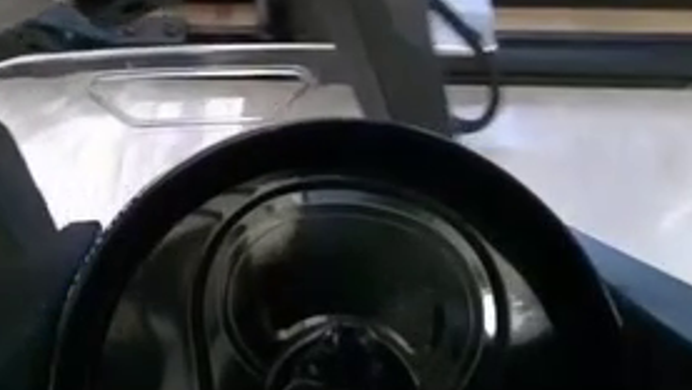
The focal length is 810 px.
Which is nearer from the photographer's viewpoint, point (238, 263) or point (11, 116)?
point (238, 263)

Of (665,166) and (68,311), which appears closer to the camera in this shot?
(68,311)

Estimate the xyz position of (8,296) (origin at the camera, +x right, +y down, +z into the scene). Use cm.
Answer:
(-3.4, 1.0, 7.9)

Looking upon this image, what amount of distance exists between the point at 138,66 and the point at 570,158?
215 mm

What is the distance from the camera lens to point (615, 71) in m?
0.418

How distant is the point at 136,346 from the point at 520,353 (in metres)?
0.037

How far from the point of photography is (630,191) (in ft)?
1.280

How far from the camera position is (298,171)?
0.272ft

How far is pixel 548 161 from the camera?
0.396 metres

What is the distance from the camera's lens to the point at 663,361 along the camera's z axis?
79mm

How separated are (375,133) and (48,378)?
1.61 inches

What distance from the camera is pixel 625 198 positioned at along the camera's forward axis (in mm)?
388

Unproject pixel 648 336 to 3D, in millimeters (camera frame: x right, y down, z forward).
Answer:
(27, 13, 81)

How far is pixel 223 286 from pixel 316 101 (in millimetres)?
330

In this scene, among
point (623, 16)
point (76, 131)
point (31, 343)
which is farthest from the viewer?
point (623, 16)

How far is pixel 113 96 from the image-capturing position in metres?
0.398

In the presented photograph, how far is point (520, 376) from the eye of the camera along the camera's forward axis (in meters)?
0.083

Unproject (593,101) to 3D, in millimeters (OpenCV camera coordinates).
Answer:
(121, -48, 418)

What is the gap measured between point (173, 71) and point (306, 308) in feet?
1.127

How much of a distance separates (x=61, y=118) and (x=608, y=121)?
0.269 metres

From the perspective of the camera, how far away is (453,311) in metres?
0.082

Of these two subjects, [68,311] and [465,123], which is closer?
[68,311]

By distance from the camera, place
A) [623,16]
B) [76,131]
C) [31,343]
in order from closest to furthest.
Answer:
[31,343], [76,131], [623,16]
